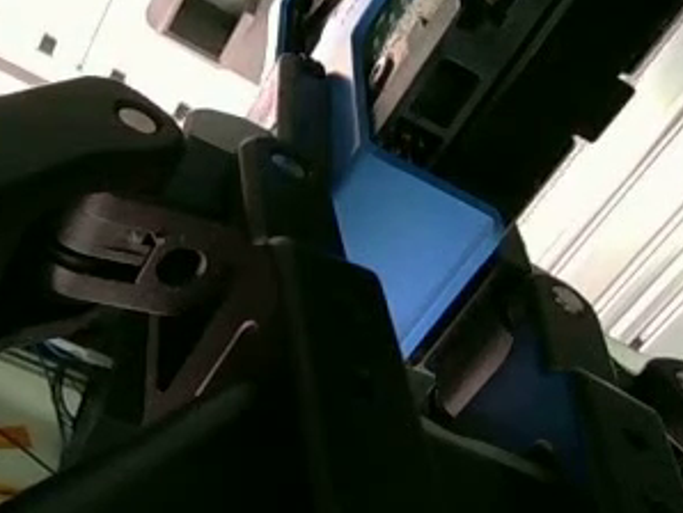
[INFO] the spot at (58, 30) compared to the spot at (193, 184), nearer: spot at (193, 184)
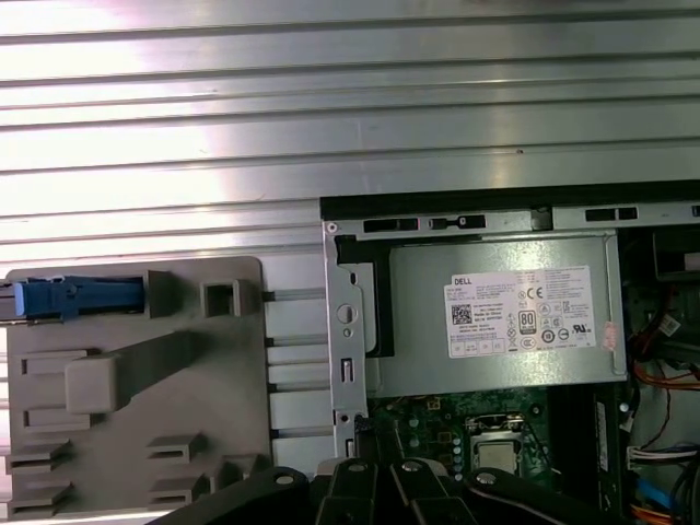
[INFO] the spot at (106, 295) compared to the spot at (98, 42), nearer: spot at (106, 295)
